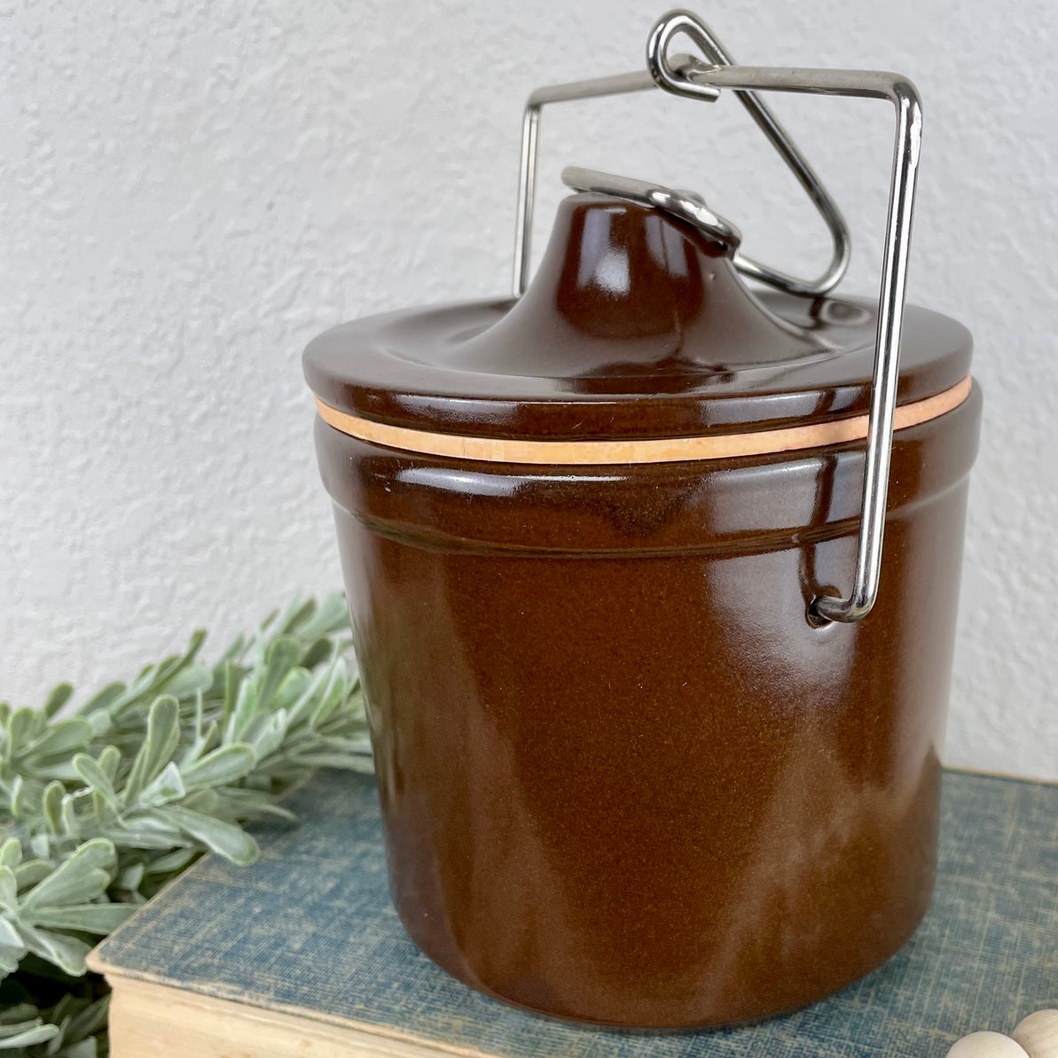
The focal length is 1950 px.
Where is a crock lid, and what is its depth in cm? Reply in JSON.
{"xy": [628, 342], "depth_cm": 32.7}
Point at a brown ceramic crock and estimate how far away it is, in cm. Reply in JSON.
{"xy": [648, 621], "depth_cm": 31.1}
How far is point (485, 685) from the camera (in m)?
0.323
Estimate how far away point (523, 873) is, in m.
0.335
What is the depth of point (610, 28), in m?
0.458
